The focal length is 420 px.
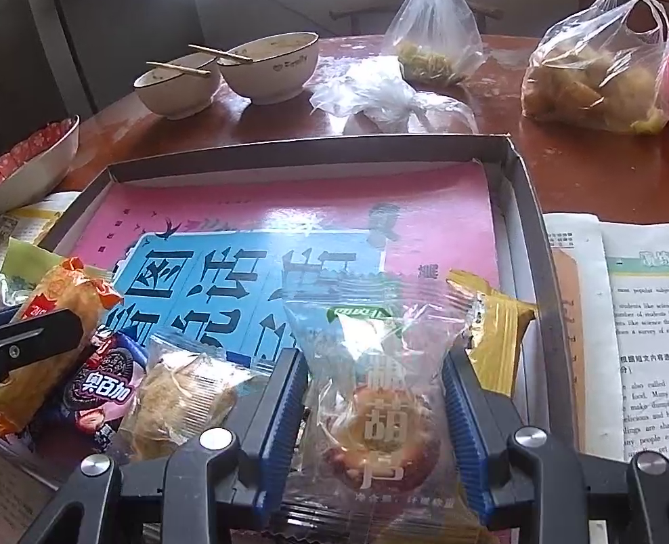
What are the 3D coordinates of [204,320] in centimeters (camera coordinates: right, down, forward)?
(-6.6, 2.5, 20.3)

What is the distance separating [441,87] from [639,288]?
294mm

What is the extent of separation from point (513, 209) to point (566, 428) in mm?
127

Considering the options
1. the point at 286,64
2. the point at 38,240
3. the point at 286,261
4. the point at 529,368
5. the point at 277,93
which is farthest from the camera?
the point at 277,93

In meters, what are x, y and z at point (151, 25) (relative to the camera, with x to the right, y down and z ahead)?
(-0.531, -0.671, 0.930)

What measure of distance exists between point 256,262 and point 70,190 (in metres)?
0.306

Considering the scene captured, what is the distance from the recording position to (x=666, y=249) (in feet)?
0.611

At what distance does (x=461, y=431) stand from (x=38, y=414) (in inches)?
7.13

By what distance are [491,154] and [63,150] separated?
1.402ft

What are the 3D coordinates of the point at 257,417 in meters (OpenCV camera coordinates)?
(-0.018, 0.033, 0.090)

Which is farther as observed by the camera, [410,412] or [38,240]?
[38,240]

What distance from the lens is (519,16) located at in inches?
37.40

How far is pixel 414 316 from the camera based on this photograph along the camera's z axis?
4.55 inches

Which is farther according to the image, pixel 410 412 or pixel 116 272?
pixel 116 272

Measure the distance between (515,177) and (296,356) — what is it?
6.22 inches

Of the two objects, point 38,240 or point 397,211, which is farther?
point 38,240

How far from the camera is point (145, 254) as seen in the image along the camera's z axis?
0.829ft

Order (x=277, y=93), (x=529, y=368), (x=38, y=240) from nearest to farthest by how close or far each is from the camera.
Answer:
1. (x=529, y=368)
2. (x=38, y=240)
3. (x=277, y=93)

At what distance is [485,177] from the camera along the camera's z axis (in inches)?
8.71

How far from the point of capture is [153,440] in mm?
113

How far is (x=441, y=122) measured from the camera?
0.257 metres

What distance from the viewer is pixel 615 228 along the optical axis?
20.6cm

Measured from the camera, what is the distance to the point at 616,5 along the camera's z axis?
0.245 metres
